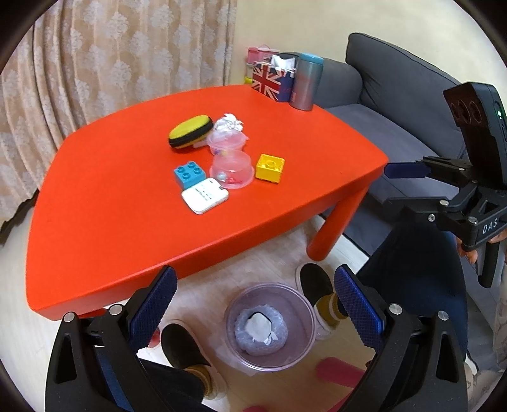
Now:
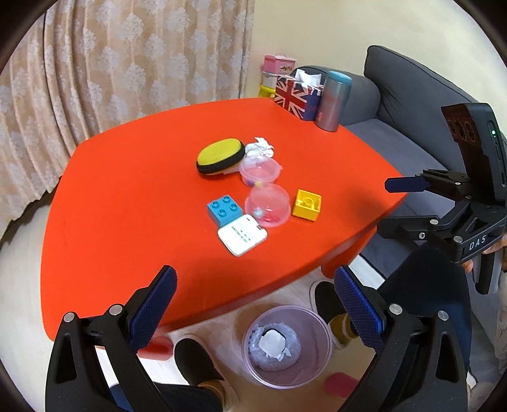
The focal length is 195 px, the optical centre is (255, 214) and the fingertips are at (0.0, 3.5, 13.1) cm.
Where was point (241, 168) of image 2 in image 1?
[209, 139]
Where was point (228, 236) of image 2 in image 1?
[190, 196]
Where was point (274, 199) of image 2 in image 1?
[237, 162]
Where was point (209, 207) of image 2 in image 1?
[175, 172]
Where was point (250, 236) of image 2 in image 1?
[212, 195]
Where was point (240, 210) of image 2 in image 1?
[204, 173]
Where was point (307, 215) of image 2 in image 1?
[270, 177]
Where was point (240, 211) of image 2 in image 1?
[203, 174]
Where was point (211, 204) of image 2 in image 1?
[177, 169]
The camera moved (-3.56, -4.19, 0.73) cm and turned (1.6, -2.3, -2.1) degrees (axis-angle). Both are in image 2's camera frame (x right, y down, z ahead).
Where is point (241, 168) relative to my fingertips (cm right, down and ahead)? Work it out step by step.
Same point in image 1: (209, 139)
Lens distortion: too large to triangulate
Depth ≈ 27.1 cm
Right of the camera ≈ -1.9 cm
Down from the camera ≈ -6.6 cm
Offset = (right, down, depth) - fingertips = (-1.9, -6.6, 27.1) - (0.0, 3.5, 13.1) = (-1.9, -10.1, 14.0) cm
Between the fingers? no
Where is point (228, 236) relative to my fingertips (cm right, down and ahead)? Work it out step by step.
Same point in image 1: (190, 196)
Lens distortion: small
Corrected for the turn = (190, 196) rotated by (-1.6, 2.3, 2.1) degrees = (199, 199)
Parallax in y = 199 - 236 = -37 px
Pixels from centre = 199 - 214 = -15 px
Depth = (focal length · move down - pixels from centre · move ahead) / parallax = (195 · (-4.19) - (-15) · 0.73) / (-37) = (-817.05 - (-10.95)) / (-37) = -806.1 / (-37) = 21.8 cm
Right of the camera = (x - centre x) · depth / focal length = (228 - 255) · 21.8 / 195 = -3.0 cm
Down from the camera = (y - centre y) · depth / focal length = (236 - 214) · 21.8 / 195 = 2.5 cm
Offset = (right, down, depth) - fingertips = (-3.0, 2.5, 21.8) - (0.0, 3.5, 13.1) = (-3.0, -1.0, 8.7) cm
Between the fingers? no
